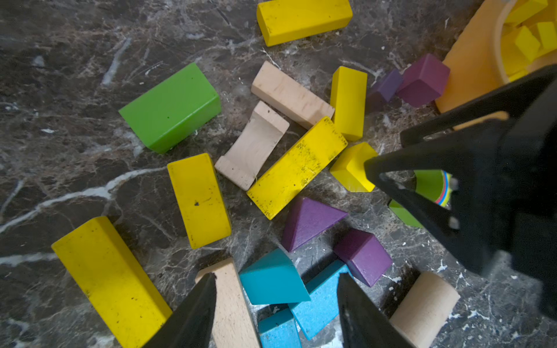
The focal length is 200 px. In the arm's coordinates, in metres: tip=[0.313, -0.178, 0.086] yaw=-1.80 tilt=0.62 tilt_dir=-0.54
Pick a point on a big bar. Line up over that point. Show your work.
Big bar: pixel (108, 277)
Where the gripper would land: (257, 246)
Offset right in the image ≈ -0.103 m
Offset up in the image ≈ -0.011 m
Image right, in the arm's axes = (cos(yaw), sin(yaw)) = (cos(-1.80), sin(-1.80)) = (-0.227, -0.974)
Image up, in the arm's axes = (-sin(yaw), cos(yaw)) = (0.974, -0.227)
Move = offset right · image right + offset up · image up = -0.103 · (-0.227, -0.974) + (-0.011) · (0.974, -0.227) = (0.013, 0.103) m
Goal = tip + move = (0.313, -0.178) + (0.013, 0.103) = (0.326, -0.075) m
Distance to move = √(0.013² + 0.103²) = 0.104 m
Lined up to begin with (within 0.02 m)? 0.104 ≥ 0.02, so no
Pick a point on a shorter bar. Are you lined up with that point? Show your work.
Shorter bar: pixel (199, 199)
Where the gripper would land: (257, 246)
Offset right in the image ≈ -0.044 m
Offset up in the image ≈ 0.038 m
Image right, in the arm's axes = (cos(yaw), sin(yaw)) = (cos(-1.80), sin(-1.80)) = (-0.227, -0.974)
Image up, in the arm's axes = (-sin(yaw), cos(yaw)) = (0.974, -0.227)
Move = offset right · image right + offset up · image up = -0.044 · (-0.227, -0.974) + 0.038 · (0.974, -0.227) = (0.047, 0.034) m
Goal = tip + move = (0.313, -0.178) + (0.047, 0.034) = (0.360, -0.144) m
Distance to move = √(0.047² + 0.034²) = 0.058 m
Lined up (within 0.02 m)? 0.058 ≥ 0.02, so no
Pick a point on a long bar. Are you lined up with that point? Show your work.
Long bar: pixel (296, 167)
Where the gripper would land: (257, 246)
Offset right in the image ≈ 0.030 m
Offset up in the image ≈ 0.062 m
Image right, in the arm's axes = (cos(yaw), sin(yaw)) = (cos(-1.80), sin(-1.80)) = (-0.227, -0.974)
Image up, in the arm's axes = (-sin(yaw), cos(yaw)) = (0.974, -0.227)
Move = offset right · image right + offset up · image up = 0.030 · (-0.227, -0.974) + 0.062 · (0.974, -0.227) = (0.054, -0.043) m
Goal = tip + move = (0.313, -0.178) + (0.054, -0.043) = (0.367, -0.221) m
Distance to move = √(0.054² + (-0.043)²) = 0.069 m
Lined up (within 0.02 m)? 0.069 ≥ 0.02, so no
